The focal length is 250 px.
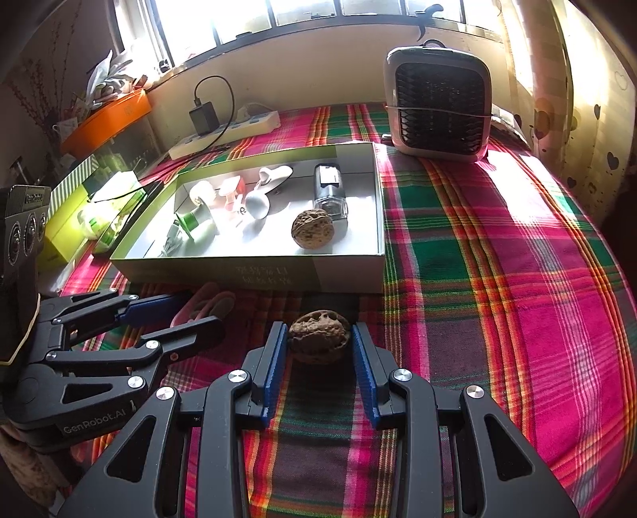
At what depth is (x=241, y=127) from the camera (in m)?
0.389

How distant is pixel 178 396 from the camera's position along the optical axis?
0.213ft

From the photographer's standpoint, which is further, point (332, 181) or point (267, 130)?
point (267, 130)

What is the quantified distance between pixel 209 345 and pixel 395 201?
0.185 meters

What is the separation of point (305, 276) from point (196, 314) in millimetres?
79

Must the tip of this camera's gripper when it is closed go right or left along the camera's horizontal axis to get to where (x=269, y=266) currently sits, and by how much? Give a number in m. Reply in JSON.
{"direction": "left", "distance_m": 0.028}

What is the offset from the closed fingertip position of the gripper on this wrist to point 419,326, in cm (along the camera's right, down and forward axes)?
(5.8, -0.2, 0.0)

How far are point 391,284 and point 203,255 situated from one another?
159mm

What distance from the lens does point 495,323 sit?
118 mm

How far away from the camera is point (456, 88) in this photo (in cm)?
16.3

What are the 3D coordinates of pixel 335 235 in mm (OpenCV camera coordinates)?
(14, -24, 186)

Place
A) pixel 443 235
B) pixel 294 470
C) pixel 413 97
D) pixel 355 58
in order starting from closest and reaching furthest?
pixel 294 470
pixel 443 235
pixel 413 97
pixel 355 58

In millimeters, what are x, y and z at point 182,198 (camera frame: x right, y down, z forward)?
(-174, -89, 275)

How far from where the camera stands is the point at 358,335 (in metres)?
0.107

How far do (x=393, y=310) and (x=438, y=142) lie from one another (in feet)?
0.650

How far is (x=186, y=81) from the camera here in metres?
0.412

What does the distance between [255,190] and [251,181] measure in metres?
0.059

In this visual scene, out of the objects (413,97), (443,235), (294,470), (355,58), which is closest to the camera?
(294,470)

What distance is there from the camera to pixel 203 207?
8.05 inches

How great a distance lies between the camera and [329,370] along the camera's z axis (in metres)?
0.124

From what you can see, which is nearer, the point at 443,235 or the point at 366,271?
the point at 366,271

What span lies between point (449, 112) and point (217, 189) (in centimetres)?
27.7

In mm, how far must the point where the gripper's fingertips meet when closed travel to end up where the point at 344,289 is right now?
33

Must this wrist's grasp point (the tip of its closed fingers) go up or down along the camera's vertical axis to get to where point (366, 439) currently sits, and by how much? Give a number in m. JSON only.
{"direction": "down", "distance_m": 0.048}

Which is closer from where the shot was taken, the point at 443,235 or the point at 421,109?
the point at 443,235

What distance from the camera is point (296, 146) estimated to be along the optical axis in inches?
12.57

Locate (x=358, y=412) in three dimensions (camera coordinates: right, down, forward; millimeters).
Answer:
(21, 73, 106)
